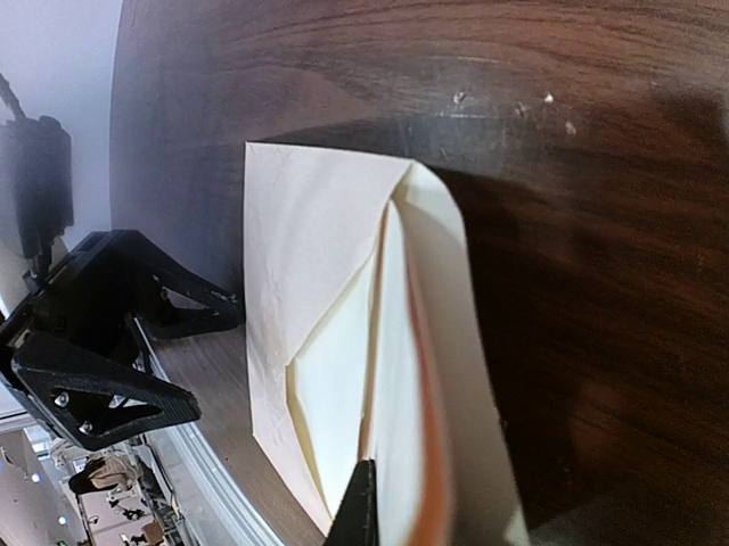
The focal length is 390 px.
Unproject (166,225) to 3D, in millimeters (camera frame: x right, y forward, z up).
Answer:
(-154, 265, 34)

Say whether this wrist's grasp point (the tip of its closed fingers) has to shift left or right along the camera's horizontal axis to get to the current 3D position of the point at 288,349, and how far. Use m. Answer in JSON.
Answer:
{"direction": "left", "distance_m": 0.034}

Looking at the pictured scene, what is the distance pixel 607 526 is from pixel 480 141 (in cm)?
9.7

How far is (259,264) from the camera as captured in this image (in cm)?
15.9

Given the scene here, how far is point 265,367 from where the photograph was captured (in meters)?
0.171

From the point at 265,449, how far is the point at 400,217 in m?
0.167

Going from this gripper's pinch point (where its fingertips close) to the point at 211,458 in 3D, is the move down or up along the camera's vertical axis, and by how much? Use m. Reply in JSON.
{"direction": "down", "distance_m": 0.116}

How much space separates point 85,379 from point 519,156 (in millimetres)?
158

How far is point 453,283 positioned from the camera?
0.086 metres

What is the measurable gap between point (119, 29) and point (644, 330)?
720 millimetres

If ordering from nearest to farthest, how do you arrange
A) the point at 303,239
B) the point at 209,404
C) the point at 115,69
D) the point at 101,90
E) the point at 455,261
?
the point at 455,261
the point at 303,239
the point at 209,404
the point at 115,69
the point at 101,90

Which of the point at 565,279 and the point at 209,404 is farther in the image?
the point at 209,404

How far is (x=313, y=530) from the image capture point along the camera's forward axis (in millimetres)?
177

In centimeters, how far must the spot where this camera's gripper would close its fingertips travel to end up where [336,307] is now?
5.3

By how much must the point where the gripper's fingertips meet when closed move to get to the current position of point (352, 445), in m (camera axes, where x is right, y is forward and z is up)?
(-0.008, 0.032, -0.006)

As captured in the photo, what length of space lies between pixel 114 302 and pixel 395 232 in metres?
0.166

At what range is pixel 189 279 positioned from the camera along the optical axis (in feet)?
0.571

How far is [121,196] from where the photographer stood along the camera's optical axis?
43.4 centimetres

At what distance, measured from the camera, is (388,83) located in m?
0.095

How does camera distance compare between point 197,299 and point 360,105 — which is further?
point 197,299

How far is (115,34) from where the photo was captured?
0.465m

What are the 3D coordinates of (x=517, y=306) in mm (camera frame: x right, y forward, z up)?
(32, 80, -8)

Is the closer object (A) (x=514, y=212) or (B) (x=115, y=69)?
(A) (x=514, y=212)

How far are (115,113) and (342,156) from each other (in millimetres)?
525

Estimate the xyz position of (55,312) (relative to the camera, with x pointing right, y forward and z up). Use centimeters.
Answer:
(-14.0, 13.2, -1.9)

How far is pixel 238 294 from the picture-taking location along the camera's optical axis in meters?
0.183

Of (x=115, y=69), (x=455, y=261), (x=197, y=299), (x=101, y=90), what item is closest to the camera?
(x=455, y=261)
